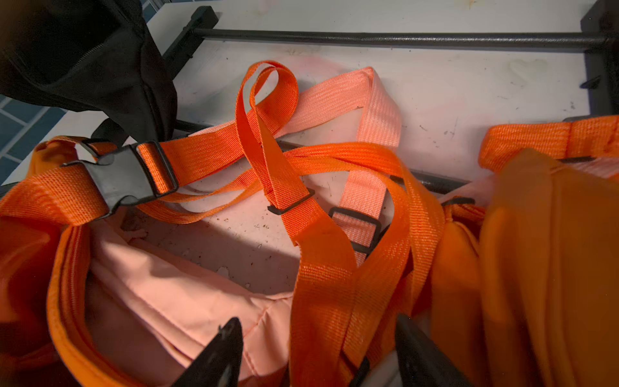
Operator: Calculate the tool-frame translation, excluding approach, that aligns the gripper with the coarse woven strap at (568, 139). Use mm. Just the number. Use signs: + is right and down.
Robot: (187, -55)
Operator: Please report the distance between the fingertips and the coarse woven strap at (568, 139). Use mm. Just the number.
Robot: 220
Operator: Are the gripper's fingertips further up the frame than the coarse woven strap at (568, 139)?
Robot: no
